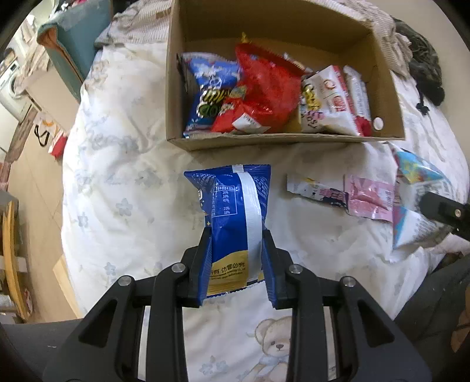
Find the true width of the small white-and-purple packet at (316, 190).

The small white-and-purple packet at (316, 190): about 2.2 centimeters.

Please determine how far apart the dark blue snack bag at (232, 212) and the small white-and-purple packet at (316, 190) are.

Around 12.7 centimeters.

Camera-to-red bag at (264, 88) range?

Close to 12.4 centimeters.

